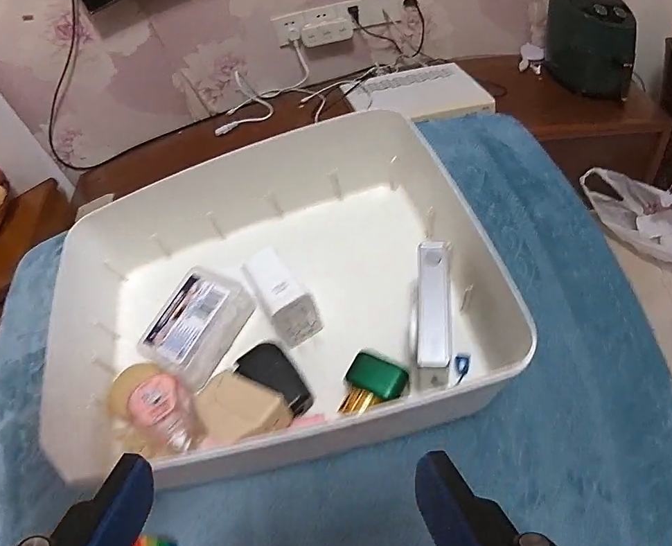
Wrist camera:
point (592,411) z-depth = 24.9 cm
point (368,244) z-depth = 36.7 cm
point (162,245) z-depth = 38.9 cm
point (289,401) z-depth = 27.4 cm
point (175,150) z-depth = 108.8 cm
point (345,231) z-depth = 37.9 cm
